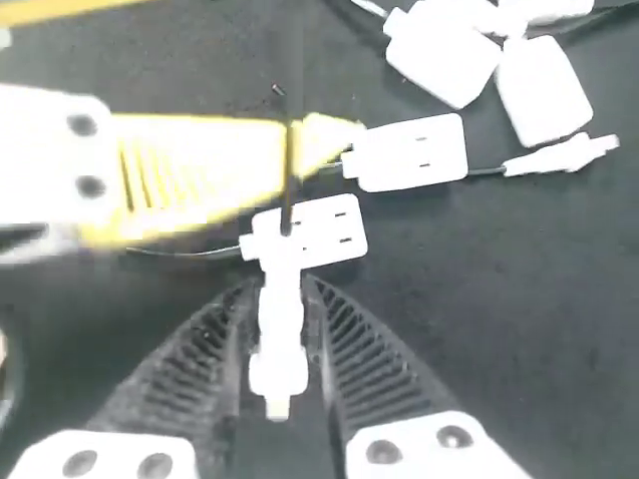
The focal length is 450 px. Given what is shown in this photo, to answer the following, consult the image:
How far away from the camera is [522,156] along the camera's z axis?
242 millimetres

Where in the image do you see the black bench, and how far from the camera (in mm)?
(560,330), 237 mm

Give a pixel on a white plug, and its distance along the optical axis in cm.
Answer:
(279, 340), 12.1 cm

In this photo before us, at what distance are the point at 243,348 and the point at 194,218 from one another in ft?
0.117

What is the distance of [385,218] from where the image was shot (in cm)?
23.2

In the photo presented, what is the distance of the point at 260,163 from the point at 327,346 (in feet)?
0.144

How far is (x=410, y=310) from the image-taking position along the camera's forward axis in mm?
229

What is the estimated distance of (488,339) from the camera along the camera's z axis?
9.15 inches

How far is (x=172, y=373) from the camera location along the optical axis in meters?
0.092

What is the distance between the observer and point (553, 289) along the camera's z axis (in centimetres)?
23.8

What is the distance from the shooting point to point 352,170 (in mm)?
215

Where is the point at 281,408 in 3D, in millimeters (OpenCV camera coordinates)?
(-10, 46, 125)

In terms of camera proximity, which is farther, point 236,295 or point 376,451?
point 236,295

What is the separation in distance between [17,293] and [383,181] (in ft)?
0.585

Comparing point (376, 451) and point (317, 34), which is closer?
point (376, 451)

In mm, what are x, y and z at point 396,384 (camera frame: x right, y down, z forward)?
(15, 29, 91)

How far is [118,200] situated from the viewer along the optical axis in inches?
3.11

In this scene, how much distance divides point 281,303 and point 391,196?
0.128 m

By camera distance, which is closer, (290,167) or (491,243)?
(290,167)
